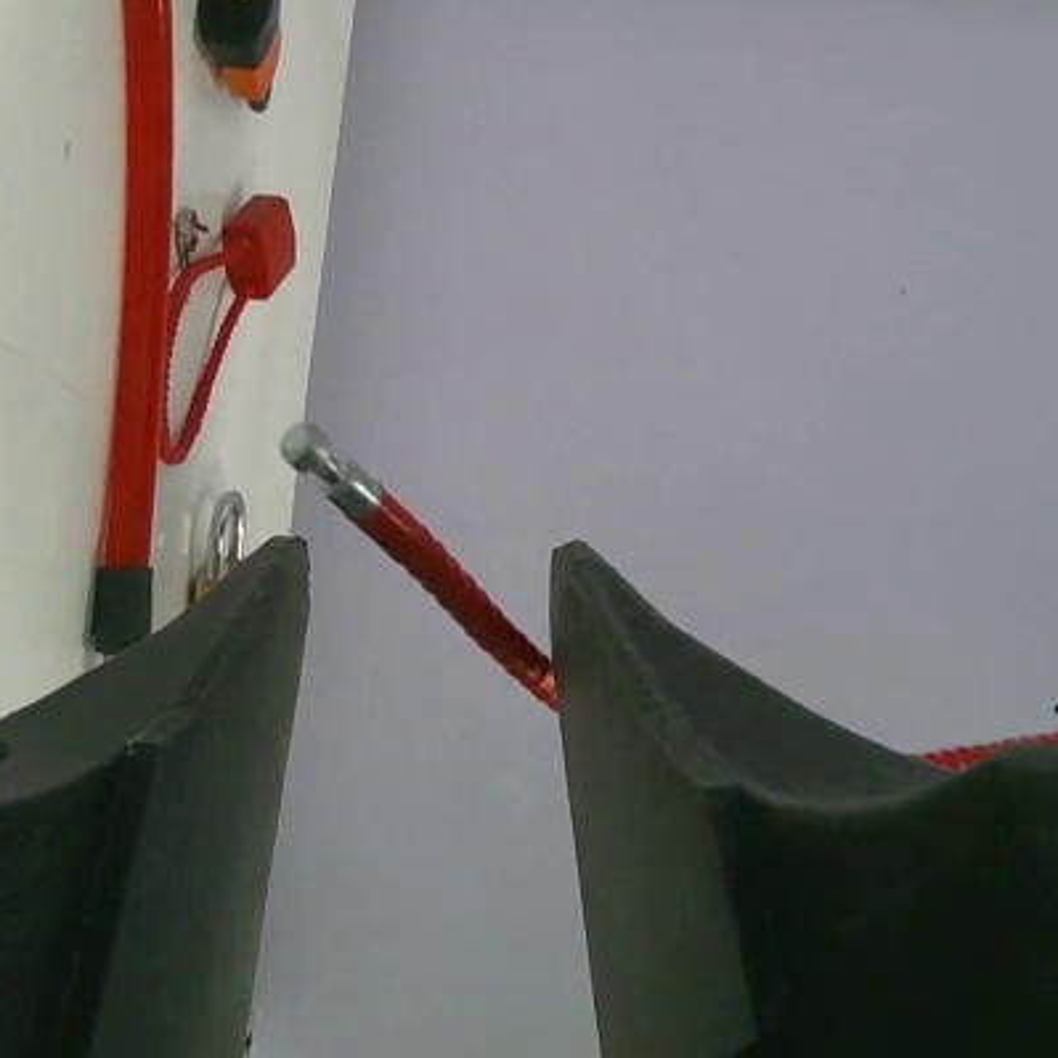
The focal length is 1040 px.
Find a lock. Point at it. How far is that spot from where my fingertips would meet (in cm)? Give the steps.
Where the fingertips would meet: pixel (423, 564), depth ≈ 14.9 cm
Lock: pixel (239, 35), depth ≈ 35.0 cm
Ahead = object depth - fingertip depth = 35.0 - 14.9 = 20.1 cm
Right of the fingertips ≈ -6.7 cm
Down from the fingertips ≈ -15.5 cm
Total distance = √(ahead² + right² + down²) = √(20.1² + (-6.7)² + (-15.5)²) = 26.3 cm
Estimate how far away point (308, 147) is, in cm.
55.9
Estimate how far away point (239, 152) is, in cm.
42.3
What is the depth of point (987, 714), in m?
0.627
